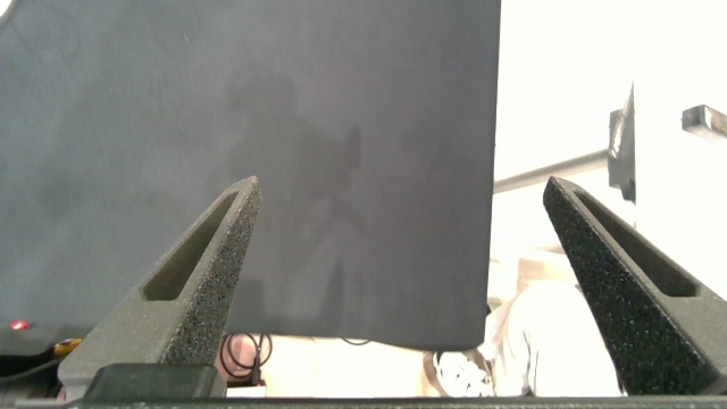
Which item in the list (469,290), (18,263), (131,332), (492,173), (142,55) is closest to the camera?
(131,332)

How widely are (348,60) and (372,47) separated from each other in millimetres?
36

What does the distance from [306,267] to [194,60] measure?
0.226 meters

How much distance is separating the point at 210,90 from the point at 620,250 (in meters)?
0.360

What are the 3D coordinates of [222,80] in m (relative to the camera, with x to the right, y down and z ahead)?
(-0.143, -0.122, 0.357)

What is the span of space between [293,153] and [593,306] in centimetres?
31.9

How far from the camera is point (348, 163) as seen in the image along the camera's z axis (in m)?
0.394

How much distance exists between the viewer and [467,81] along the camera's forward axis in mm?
468

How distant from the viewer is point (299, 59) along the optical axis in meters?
0.389

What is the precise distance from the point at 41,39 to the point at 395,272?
0.381m

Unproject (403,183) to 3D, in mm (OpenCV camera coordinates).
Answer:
(40, -24, 415)

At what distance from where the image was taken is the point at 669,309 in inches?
2.86

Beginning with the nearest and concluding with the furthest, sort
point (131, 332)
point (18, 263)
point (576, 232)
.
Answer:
point (131, 332) < point (576, 232) < point (18, 263)

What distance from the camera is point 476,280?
434mm

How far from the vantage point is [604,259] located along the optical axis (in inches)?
3.57

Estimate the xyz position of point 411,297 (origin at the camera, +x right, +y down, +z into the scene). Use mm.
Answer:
(47, 100, 401)

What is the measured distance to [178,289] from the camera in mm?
85

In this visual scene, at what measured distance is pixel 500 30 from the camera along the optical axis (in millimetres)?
501

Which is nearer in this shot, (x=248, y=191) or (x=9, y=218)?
(x=248, y=191)

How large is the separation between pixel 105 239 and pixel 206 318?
0.951 ft

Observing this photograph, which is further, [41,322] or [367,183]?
[367,183]

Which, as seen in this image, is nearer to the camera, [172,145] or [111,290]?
[111,290]

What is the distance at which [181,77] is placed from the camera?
0.344 meters
